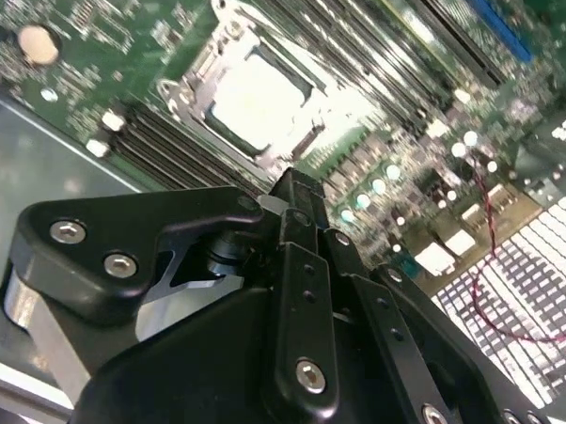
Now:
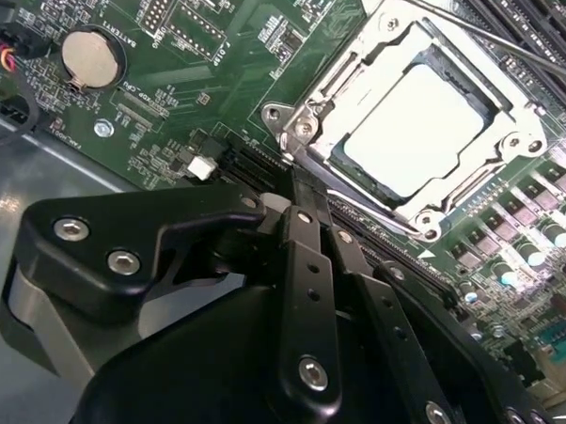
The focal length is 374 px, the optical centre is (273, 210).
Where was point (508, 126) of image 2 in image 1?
[322, 99]
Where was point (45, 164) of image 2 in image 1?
[9, 119]
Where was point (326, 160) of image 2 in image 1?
[203, 121]
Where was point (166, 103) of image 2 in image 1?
[92, 78]
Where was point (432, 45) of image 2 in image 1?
[261, 42]
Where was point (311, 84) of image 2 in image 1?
[188, 67]
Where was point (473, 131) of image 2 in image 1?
[298, 102]
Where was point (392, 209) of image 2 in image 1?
[254, 159]
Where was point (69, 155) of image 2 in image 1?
[23, 112]
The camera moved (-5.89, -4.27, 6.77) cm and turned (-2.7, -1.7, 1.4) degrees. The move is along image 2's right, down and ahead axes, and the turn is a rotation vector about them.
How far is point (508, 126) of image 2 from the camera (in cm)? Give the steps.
Match in image 1: (322, 99)
Lens distortion: small
Corrected for the turn = (322, 99) rotated by (2.7, 1.7, -1.4) degrees = (331, 78)
Disparity in x = 331 - 508 = -177 px
Pixels from centre = 331 - 273 = 58 px
Depth = (focal length · move right - pixels from centre · move ahead) / disparity = (374 · (-5.89) - 58 · 6.77) / (-177) = (-2202.86 - 392.66) / (-177) = -2595.52 / (-177) = 14.7 cm
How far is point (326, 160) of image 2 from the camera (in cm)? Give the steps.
Match in image 1: (203, 121)
Lens distortion: small
Corrected for the turn = (203, 121) rotated by (2.7, 1.7, -1.4) degrees = (211, 104)
Disparity in x = 211 - 326 = -115 px
Pixels from centre = 211 - 273 = -62 px
Depth = (focal length · move right - pixels from centre · move ahead) / disparity = (374 · (-5.89) - (-62) · 6.77) / (-115) = (-2202.86 - (-419.74)) / (-115) = -1783.12 / (-115) = 15.5 cm
